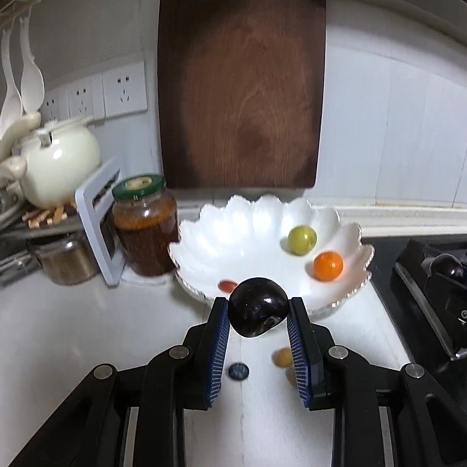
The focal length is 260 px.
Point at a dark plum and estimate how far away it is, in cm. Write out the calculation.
Position in the image: (259, 306)
Edge pixels: (241, 282), (271, 329)
Apparent size = sqrt((271 - 241)^2 + (329 - 282)^2) = 56 px
Physical size ≈ 2.6 cm
Depth = focal length * physical size / apparent size = 260 * 2.6 / 56 = 12.1 cm
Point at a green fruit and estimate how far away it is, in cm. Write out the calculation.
Position in the image: (301, 239)
Edge pixels: (302, 225), (302, 256)
Apparent size = 256 - 225 = 31 px
Physical size ≈ 5.0 cm
Depth = focal length * physical size / apparent size = 260 * 5.0 / 31 = 41.9 cm
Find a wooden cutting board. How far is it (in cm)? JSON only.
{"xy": [239, 80], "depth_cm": 34.4}
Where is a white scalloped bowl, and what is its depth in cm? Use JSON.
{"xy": [202, 243], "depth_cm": 40.7}
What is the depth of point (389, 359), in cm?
25.9
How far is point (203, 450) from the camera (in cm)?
17.7
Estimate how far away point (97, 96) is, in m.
0.346
